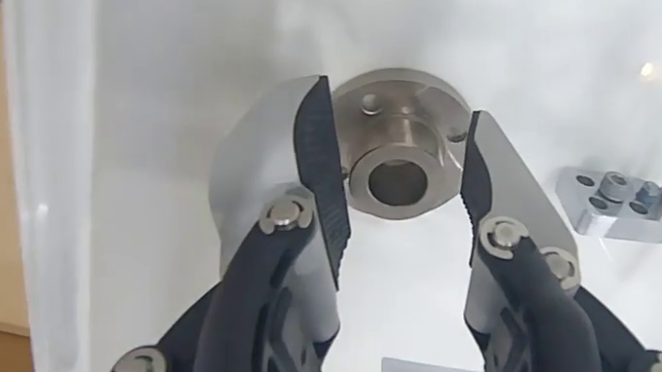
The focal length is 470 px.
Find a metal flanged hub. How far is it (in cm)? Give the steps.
Location: (398, 181)
Endpoints: (402, 69), (402, 218)
Apparent size = 218 - 69 = 149 px
Real size ≈ 4.7 cm
Distance = focal length · real size / apparent size = 470 · 4.7 / 149 = 14.8 cm
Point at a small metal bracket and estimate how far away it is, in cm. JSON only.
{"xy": [624, 204], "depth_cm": 16.8}
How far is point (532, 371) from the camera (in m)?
0.07
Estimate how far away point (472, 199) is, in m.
0.11
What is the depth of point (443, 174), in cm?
14.4
